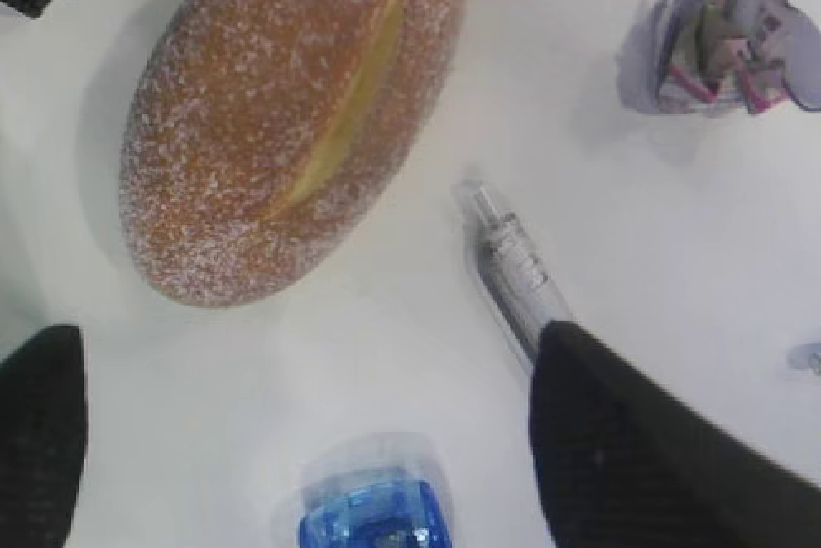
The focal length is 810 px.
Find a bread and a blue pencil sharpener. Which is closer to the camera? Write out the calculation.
Bread: pixel (288, 86), depth ≈ 16.5 cm
Blue pencil sharpener: pixel (378, 537), depth ≈ 20.0 cm
Compare the depths: 16.5 < 20.0
Closer: bread
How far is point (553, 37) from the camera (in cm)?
21.9
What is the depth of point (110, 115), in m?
0.231
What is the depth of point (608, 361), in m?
0.104
